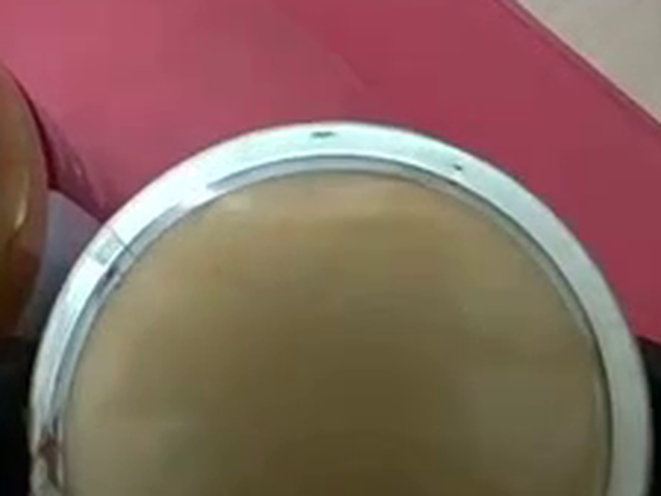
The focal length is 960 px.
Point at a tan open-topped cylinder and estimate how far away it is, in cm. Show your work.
Location: (342, 385)
Opposite edges: (33, 432), (644, 423)
Apparent span = √((644 - 33)² + (432 - 423)²) = 611 px
True span ≈ 5.3 cm
Distance = focal length · true span / apparent span = 960 · 5.3 / 611 = 8.3 cm
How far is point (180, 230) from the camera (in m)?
0.086
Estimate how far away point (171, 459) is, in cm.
8.3
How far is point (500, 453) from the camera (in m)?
0.081
